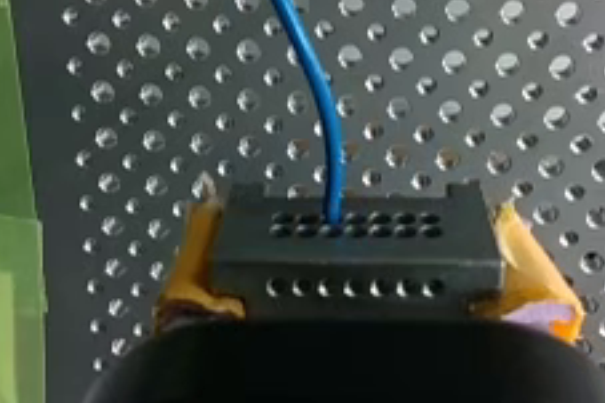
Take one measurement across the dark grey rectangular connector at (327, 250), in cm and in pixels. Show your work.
Actual size ~ 4.0 cm
Endpoints: (214, 250), (497, 250)
Size in the image = 497 - 214 = 283 px
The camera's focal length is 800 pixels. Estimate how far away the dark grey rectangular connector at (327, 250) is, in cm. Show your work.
Distance from the camera = focal length * actual size / size in the image = 800 * 4.0 / 283 = 11.3 cm
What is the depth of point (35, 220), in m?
0.346
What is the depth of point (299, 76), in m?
0.312
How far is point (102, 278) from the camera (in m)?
0.352
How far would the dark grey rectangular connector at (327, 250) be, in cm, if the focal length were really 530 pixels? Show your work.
Distance from the camera = focal length * actual size / size in the image = 530 * 4.0 / 283 = 7.5 cm
